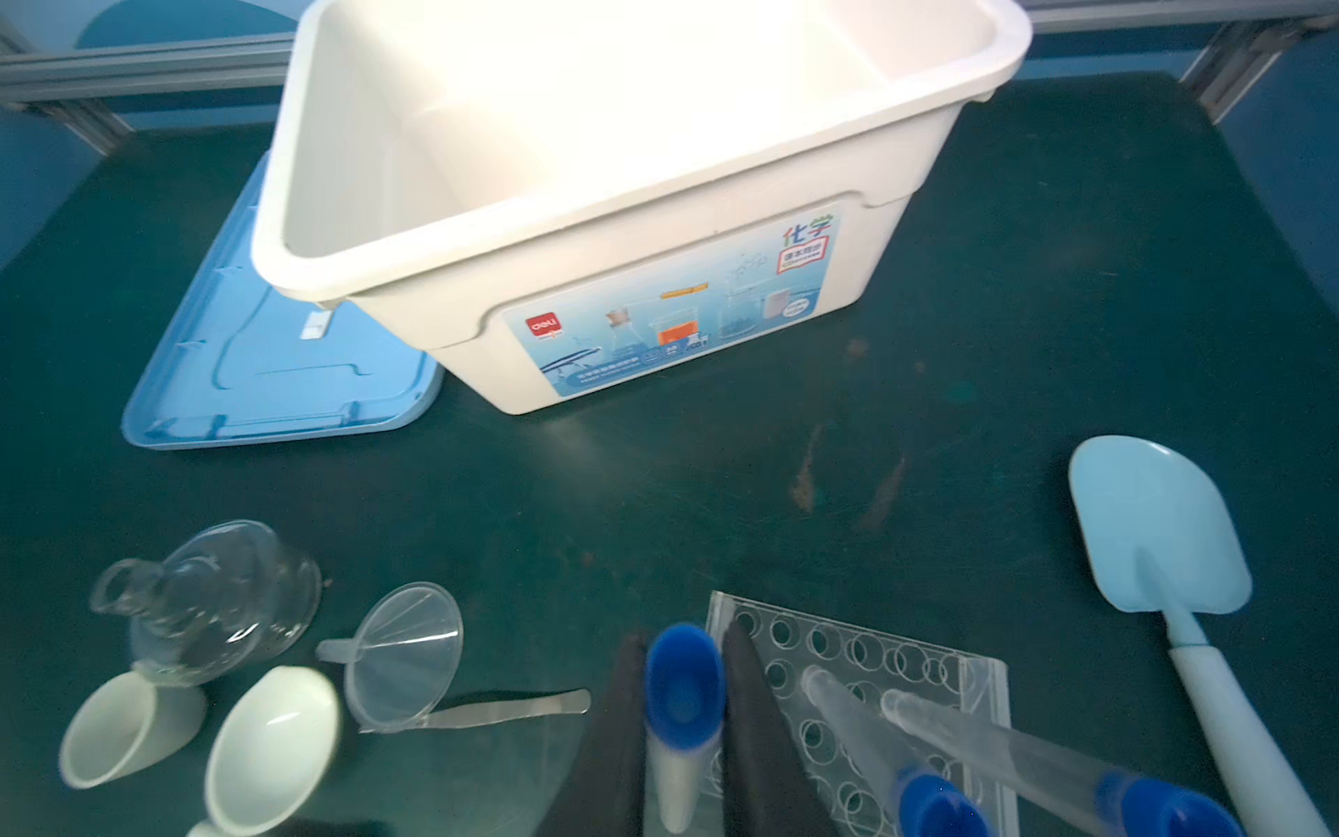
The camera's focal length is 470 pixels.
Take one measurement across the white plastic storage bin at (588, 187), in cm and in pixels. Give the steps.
Real size ≈ 30.1 cm
Opposite edges: (259, 206), (904, 206)
Apparent size = 904 − 259 = 645 px
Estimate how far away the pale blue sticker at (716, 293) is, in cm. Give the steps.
Real size ≈ 18.1 cm
Opposite edges: (530, 355), (831, 256)
Apparent size = √((831 − 530)² + (355 − 256)²) = 317 px
Distance = focal length × real size ÷ apparent size = 470 × 18.1 ÷ 317 = 26.8 cm
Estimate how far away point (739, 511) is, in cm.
28.7
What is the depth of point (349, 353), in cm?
36.9
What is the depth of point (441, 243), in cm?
17.4
